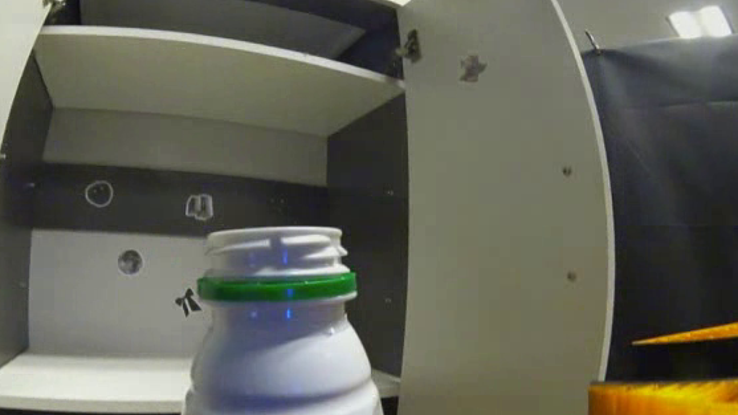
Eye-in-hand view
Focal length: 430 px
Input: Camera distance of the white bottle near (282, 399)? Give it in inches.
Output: 3.1 in
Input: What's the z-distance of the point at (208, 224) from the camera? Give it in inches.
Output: 25.4 in
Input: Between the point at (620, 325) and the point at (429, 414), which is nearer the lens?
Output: The point at (429, 414)
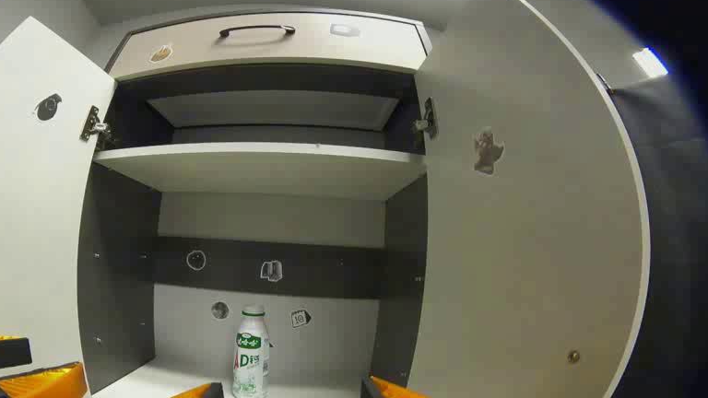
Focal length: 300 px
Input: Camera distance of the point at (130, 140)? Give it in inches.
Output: 15.8 in
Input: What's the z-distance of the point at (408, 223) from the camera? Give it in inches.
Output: 18.1 in
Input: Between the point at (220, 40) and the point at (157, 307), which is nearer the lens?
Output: The point at (220, 40)
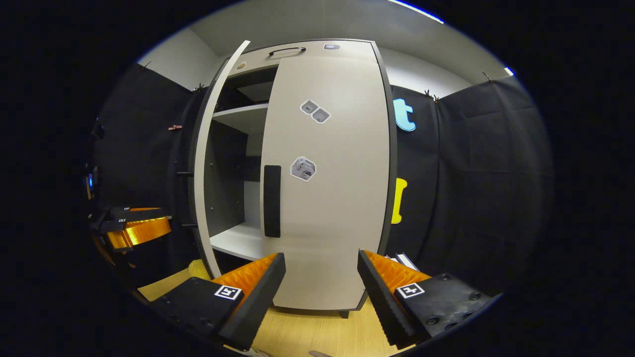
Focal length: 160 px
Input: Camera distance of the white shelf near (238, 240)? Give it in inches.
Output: 16.8 in
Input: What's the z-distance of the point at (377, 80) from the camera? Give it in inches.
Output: 10.4 in
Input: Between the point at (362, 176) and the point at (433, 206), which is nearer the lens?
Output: The point at (362, 176)
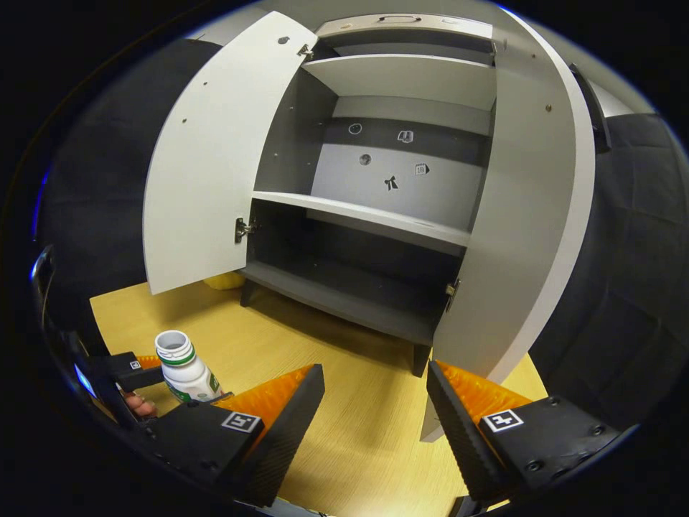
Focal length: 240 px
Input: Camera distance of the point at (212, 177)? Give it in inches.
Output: 14.2 in
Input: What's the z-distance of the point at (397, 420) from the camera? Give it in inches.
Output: 11.7 in
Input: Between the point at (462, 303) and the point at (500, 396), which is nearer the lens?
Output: The point at (500, 396)
